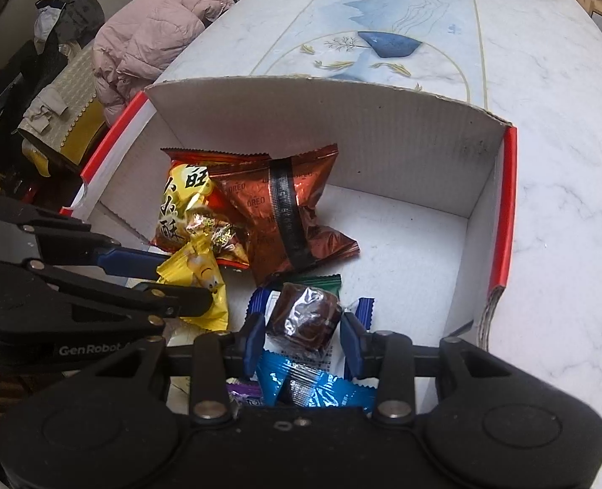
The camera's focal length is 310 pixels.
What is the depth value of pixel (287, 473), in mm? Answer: 41 millimeters
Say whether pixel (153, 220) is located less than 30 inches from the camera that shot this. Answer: yes
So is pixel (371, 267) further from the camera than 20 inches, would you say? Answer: no
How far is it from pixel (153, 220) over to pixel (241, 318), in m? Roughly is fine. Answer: 0.13 meters
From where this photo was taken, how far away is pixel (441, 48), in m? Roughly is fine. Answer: 0.32 meters
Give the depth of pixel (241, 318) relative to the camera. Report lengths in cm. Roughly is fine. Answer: 23 centimeters
